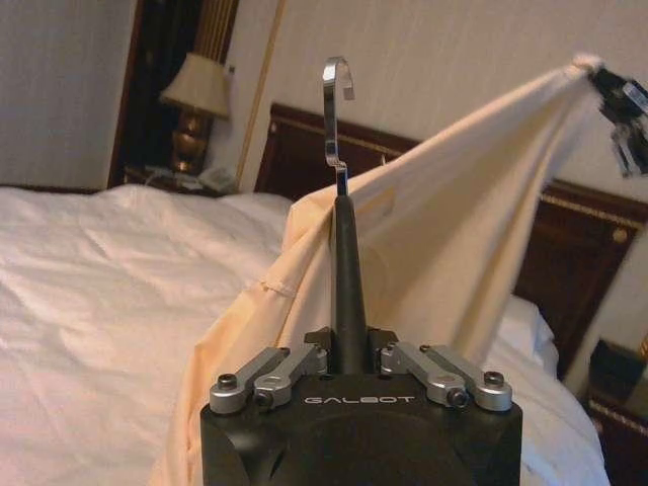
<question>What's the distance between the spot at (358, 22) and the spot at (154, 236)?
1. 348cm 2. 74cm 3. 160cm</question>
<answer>3</answer>
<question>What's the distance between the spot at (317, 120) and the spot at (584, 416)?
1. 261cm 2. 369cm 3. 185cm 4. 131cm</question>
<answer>3</answer>
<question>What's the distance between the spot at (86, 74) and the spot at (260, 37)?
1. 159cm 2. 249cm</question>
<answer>1</answer>
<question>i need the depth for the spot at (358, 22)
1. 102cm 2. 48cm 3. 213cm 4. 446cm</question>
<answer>3</answer>
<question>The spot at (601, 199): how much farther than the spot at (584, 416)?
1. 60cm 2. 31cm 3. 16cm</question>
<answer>1</answer>
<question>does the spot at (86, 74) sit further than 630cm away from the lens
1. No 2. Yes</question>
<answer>1</answer>
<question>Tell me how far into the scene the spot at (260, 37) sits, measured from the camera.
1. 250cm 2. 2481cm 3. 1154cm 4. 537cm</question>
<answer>1</answer>
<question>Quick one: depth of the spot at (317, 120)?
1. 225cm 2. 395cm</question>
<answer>1</answer>
